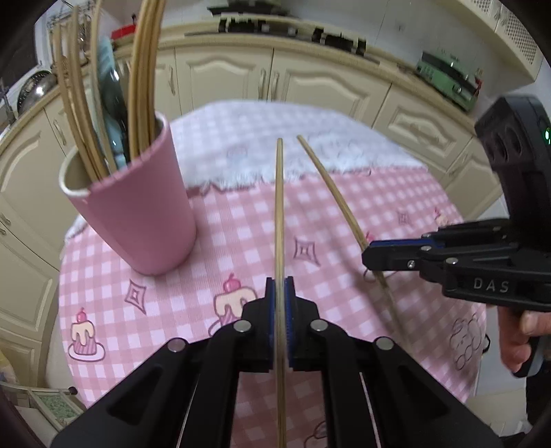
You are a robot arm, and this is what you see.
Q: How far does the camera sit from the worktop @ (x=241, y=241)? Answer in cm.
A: Somewhere near 19.0 cm.
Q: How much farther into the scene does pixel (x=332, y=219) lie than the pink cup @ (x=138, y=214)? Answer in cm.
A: Just about 11.6 cm.
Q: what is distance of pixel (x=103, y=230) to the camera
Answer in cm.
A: Looks like 9.6 cm.
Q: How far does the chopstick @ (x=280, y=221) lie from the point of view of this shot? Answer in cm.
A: Estimated at 13.9 cm.
